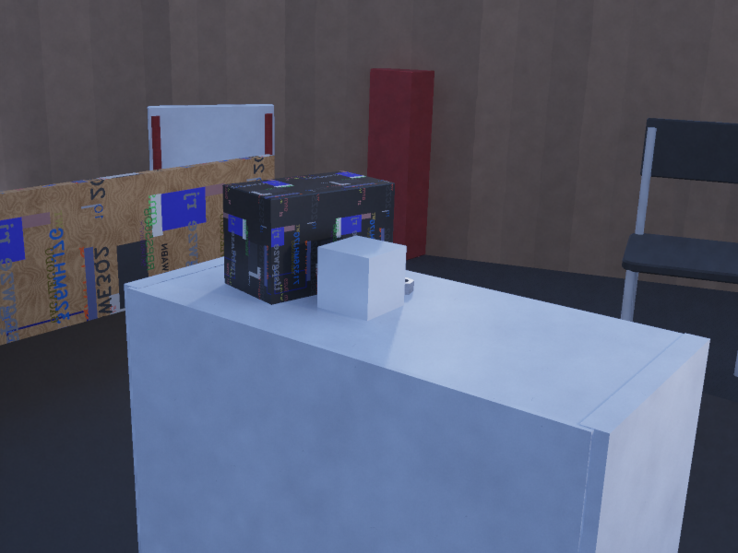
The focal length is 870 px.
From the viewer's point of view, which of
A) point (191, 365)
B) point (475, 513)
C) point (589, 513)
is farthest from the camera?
point (191, 365)

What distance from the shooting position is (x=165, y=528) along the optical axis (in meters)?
0.67

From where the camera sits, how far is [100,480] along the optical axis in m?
1.02

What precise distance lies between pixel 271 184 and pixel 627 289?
85.65 inches

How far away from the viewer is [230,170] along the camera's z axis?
171.9cm

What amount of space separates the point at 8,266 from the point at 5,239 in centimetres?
4.6

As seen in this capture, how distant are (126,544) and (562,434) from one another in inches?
23.83

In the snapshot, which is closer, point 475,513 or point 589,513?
point 589,513

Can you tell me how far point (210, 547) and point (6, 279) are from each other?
90.7cm

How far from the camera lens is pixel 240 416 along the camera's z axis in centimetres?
59.1

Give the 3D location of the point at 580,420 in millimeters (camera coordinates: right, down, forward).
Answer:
(109, 74, 446)

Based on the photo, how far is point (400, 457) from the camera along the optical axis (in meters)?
0.51

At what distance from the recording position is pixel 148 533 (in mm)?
688

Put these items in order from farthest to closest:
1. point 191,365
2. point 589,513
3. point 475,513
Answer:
1. point 191,365
2. point 475,513
3. point 589,513

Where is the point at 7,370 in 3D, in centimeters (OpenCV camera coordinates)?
(-54.7, 14.3, 131.2)

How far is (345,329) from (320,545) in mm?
144

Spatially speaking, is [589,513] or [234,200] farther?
[234,200]

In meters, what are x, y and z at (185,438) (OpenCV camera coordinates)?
(-0.134, 0.118, 0.633)

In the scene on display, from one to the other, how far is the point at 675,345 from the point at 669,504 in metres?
0.10

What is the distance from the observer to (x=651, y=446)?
501 millimetres

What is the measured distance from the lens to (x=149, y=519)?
0.68 meters

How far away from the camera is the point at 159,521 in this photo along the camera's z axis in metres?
0.68
